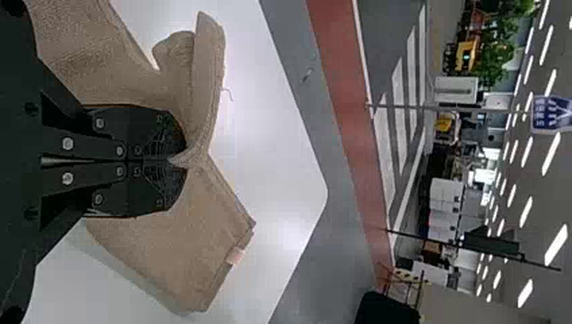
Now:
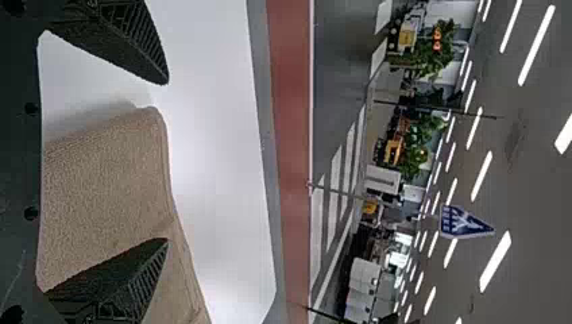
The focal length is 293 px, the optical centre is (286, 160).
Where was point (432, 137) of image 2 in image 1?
[519, 26]
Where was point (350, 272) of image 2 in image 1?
[429, 193]
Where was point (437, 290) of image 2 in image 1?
[535, 200]
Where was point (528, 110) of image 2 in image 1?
out of view
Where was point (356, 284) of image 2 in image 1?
[438, 204]
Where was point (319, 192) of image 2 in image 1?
[381, 112]
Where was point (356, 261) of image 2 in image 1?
[435, 181]
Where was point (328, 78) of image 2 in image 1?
out of view
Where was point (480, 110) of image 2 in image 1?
out of view
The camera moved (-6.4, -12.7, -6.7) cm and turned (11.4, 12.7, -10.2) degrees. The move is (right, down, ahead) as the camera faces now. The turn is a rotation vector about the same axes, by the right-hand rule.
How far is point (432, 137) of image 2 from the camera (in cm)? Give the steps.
In image 1: (519, 26)
Lens distortion: small
With the camera's turn undone = (519, 26) rotated by (-11.4, -12.7, 10.2) degrees = (431, 134)
Disparity in y = 134 - 137 = -3 px, too small to triangulate
Depth by eye: about 1072.3 cm
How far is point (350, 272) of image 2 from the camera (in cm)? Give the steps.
In image 1: (429, 193)
Lens distortion: small
With the camera's turn undone = (429, 193) rotated by (-11.4, -12.7, 10.2) degrees = (348, 268)
Disparity in y = 268 - 272 = -4 px, too small to triangulate
Depth by eye: about 817.6 cm
